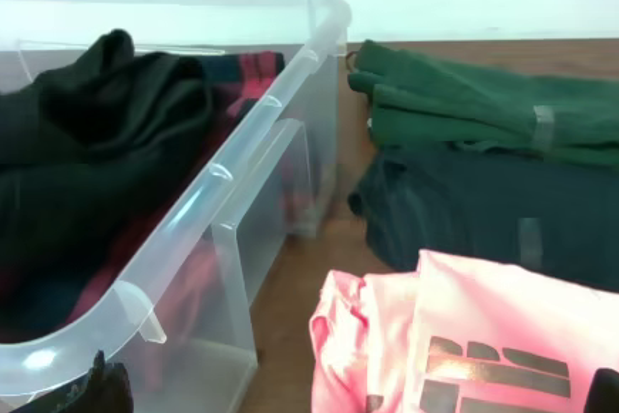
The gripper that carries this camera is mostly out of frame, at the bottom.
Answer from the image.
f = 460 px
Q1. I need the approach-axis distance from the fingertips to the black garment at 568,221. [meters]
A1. 0.191 meters

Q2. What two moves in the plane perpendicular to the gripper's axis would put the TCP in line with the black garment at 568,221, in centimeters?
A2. 12.9 centimeters to the right and 3.8 centimeters down

